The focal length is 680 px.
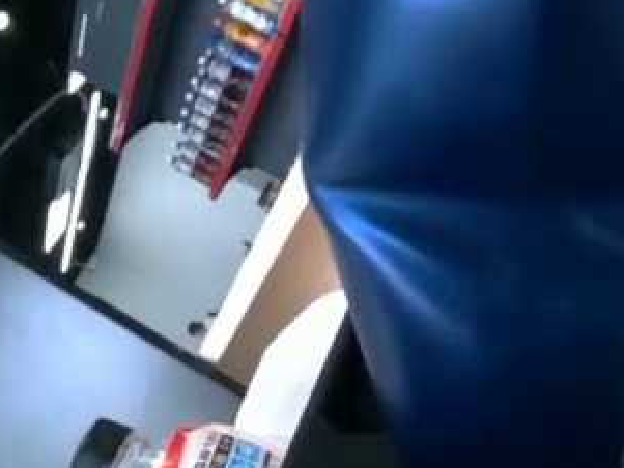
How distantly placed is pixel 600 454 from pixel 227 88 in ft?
7.786

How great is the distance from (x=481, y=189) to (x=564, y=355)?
15mm

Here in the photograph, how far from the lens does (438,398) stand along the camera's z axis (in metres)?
0.056

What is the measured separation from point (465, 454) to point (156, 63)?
2531 millimetres

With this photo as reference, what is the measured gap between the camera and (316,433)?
0.081 metres

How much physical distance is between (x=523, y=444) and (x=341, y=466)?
0.026 meters

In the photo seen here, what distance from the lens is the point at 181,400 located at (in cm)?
64.9

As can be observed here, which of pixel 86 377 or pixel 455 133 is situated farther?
pixel 86 377

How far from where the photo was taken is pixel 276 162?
253.4 centimetres

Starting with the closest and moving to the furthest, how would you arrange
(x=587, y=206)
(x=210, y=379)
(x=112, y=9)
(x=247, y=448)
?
1. (x=587, y=206)
2. (x=247, y=448)
3. (x=210, y=379)
4. (x=112, y=9)

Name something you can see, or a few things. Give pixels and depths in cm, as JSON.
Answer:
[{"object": "blue tube", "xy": [504, 193], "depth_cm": 4.7}]

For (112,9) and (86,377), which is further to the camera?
(112,9)

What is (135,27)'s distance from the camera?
91.03 inches

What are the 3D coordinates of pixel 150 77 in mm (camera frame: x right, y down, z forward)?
(-535, -534, 2501)

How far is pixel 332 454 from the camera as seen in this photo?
0.078 metres

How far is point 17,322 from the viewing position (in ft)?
2.186

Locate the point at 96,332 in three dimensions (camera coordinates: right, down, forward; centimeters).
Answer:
(-18.4, 8.7, 64.3)

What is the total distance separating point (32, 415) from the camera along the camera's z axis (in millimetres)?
701
